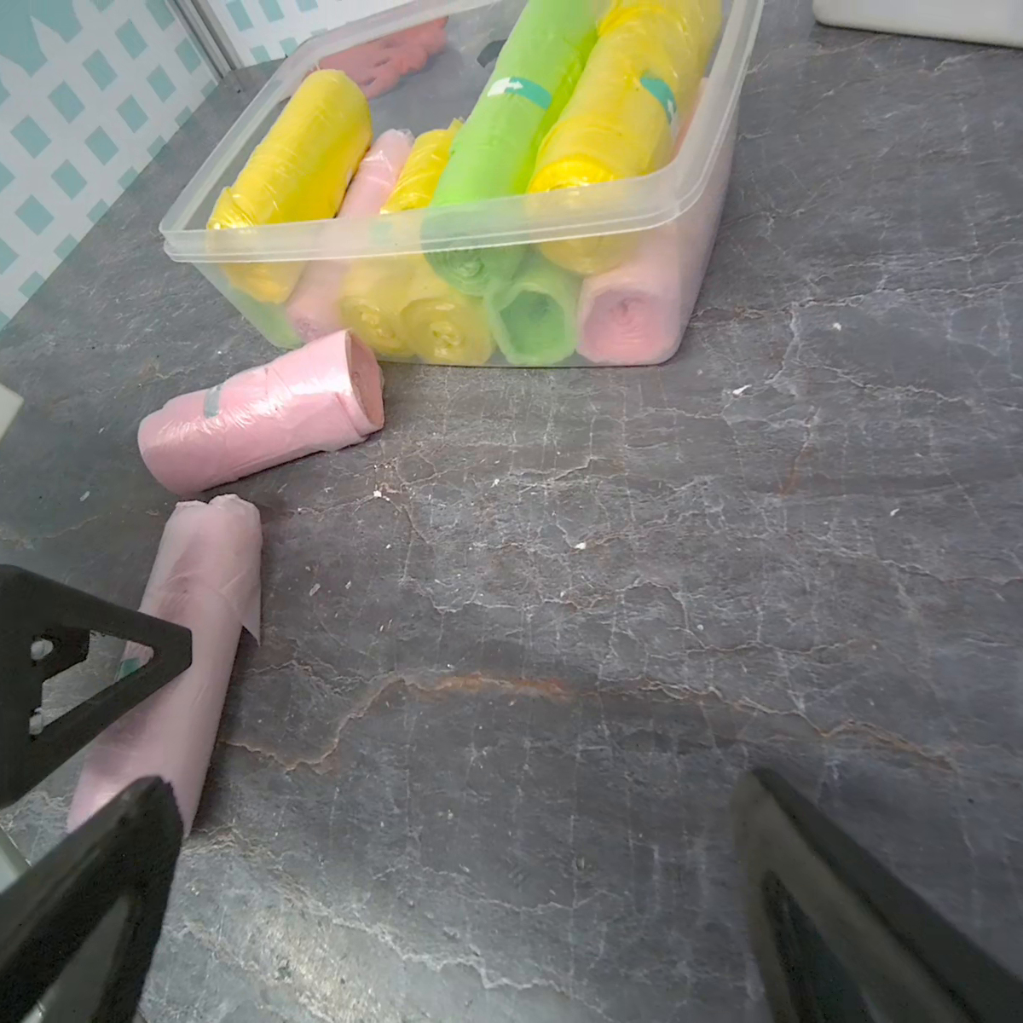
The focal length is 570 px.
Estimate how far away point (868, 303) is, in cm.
24.9
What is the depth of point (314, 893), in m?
0.21
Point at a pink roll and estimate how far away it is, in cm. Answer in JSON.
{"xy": [299, 407], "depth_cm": 29.5}
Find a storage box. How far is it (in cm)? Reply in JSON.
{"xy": [645, 218], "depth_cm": 19.8}
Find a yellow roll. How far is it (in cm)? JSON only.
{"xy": [293, 179], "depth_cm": 32.7}
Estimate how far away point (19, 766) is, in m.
0.18
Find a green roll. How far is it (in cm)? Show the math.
Position in the image: (532, 307)
Opposite edges: (486, 306), (577, 311)
Span in pixels = √((577 − 486)² + (311 − 306)²) = 91 px
Actual span ≈ 4.3 cm
Depth = focal length × actual span / span in pixels = 570 × 4.3 / 91 = 26.9 cm
